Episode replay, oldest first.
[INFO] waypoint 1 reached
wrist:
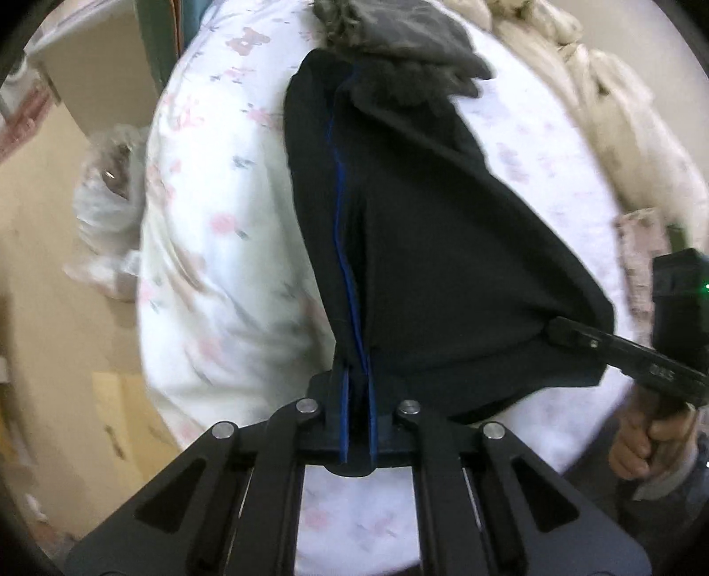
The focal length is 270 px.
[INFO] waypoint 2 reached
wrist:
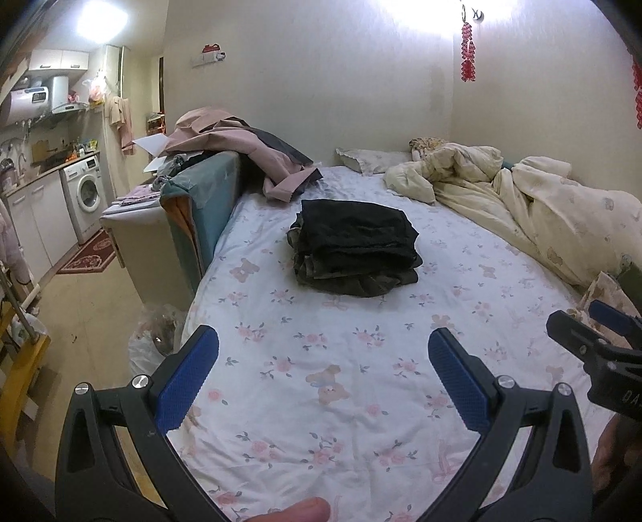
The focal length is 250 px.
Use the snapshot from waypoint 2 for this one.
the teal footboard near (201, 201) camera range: 0.451 m.
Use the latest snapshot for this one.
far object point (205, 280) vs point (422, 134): Point (422, 134).
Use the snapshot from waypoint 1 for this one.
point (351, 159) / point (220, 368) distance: 0.202 m.
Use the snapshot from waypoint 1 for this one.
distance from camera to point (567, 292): 0.170 m.
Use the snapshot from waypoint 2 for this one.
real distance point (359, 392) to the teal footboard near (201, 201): 0.446 m.
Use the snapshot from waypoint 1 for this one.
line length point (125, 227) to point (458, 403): 0.730 m.
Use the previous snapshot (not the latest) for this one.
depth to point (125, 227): 0.473 m.
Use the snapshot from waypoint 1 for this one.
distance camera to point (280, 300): 0.189 m.
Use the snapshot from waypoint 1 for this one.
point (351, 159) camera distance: 0.224 m.
